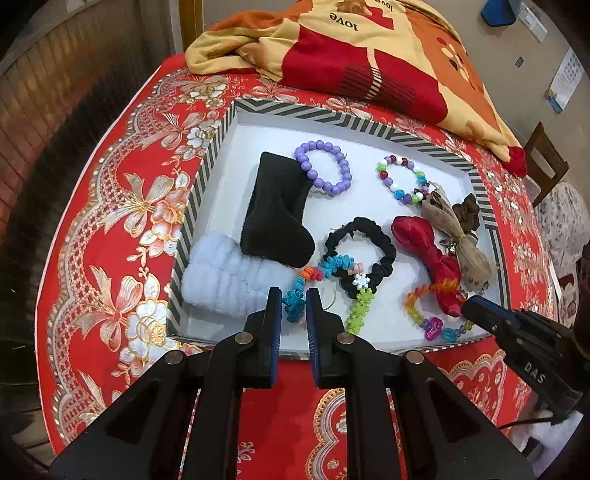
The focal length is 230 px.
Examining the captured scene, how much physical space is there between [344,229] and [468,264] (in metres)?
0.146

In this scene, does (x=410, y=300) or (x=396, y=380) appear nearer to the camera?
(x=396, y=380)

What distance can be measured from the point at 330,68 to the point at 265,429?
15.95 inches

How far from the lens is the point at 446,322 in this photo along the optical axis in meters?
0.178

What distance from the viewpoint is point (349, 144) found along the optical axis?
238mm

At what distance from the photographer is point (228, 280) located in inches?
5.08

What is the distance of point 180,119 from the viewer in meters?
0.225

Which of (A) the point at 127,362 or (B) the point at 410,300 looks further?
(B) the point at 410,300

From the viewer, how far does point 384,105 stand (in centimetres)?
28.2

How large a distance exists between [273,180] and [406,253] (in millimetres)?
140

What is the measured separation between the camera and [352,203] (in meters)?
0.208

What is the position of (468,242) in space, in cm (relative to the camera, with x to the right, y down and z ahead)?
(18.2, 0.1, 18.4)

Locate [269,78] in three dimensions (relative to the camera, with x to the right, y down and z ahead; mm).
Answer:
(-34, -242, 274)

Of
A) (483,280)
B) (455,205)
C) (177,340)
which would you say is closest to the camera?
(177,340)

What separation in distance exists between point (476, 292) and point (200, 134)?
361 mm

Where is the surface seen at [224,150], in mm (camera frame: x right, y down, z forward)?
(-64, -87, 197)

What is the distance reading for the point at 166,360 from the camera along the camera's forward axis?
6.2cm

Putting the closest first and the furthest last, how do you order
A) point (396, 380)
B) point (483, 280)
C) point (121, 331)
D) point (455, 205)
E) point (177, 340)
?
1. point (396, 380)
2. point (177, 340)
3. point (121, 331)
4. point (483, 280)
5. point (455, 205)

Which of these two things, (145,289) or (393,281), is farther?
(393,281)

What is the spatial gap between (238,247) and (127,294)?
110mm

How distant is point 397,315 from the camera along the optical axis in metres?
0.175

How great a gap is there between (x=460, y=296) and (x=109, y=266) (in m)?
0.310

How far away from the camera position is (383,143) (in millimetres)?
237
